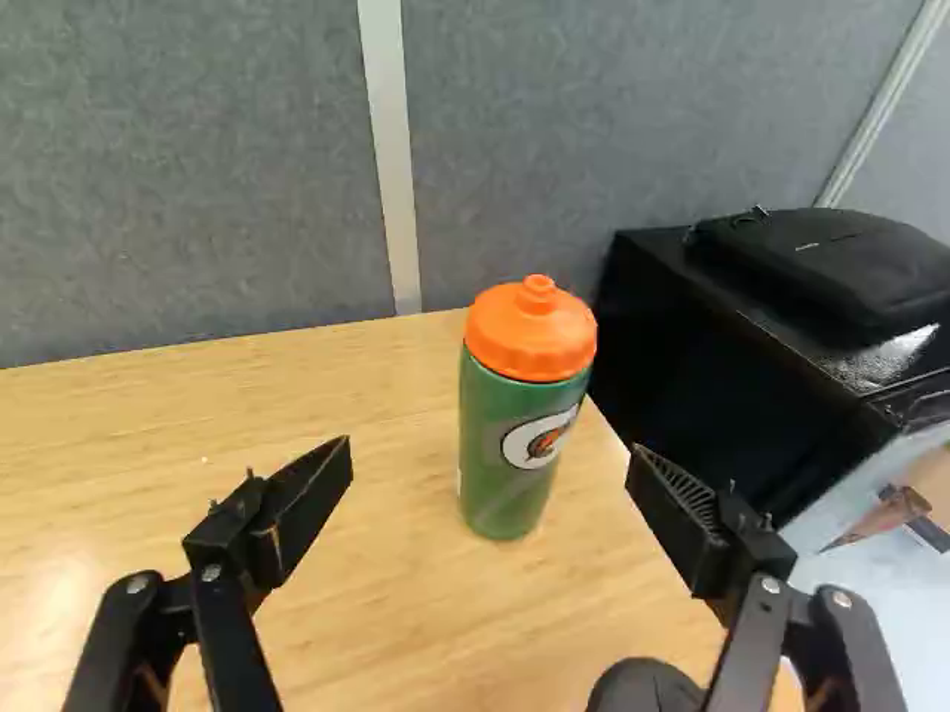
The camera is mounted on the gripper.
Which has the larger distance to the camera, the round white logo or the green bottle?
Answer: The round white logo
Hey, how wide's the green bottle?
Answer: 67 mm
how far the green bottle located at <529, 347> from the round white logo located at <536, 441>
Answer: 64 mm
